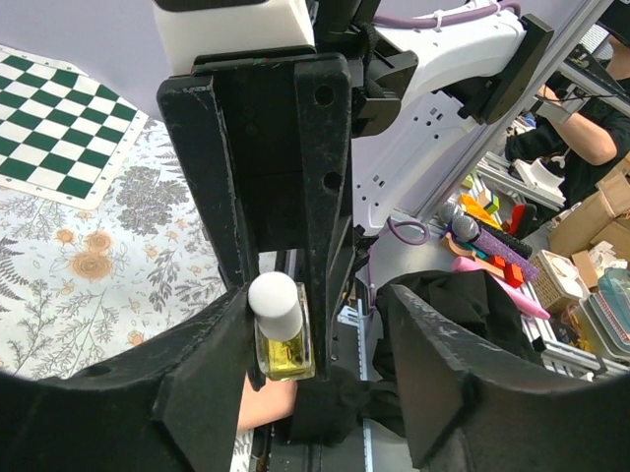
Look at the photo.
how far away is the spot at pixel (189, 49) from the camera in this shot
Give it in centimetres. 17.0
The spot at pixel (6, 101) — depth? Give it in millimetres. 665
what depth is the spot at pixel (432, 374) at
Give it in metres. 0.071
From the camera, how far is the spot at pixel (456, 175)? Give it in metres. 0.879
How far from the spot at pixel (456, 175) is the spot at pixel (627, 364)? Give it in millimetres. 2019
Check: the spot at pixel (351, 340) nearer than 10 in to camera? No.
